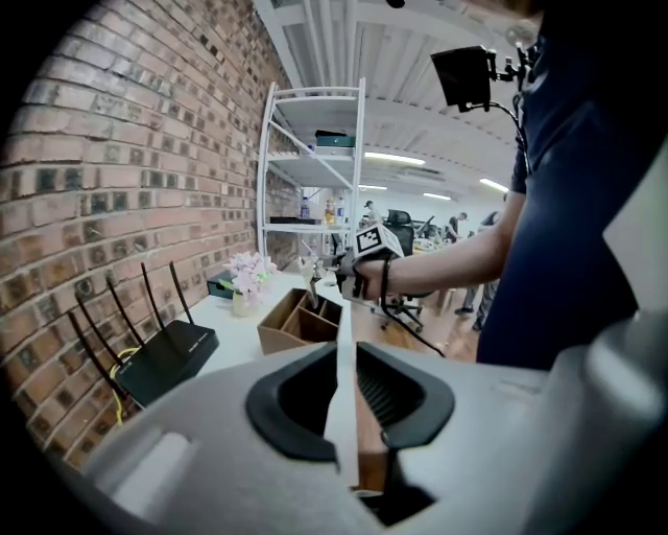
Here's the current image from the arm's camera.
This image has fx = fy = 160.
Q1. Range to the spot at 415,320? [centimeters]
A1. Approximately 151.9 cm.

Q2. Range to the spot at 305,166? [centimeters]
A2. Approximately 95.8 cm.

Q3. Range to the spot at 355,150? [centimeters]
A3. Approximately 78.0 cm.

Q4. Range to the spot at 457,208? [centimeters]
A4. Approximately 398.2 cm.

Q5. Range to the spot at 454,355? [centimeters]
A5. Approximately 115.4 cm.

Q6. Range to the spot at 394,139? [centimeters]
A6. Approximately 255.0 cm.

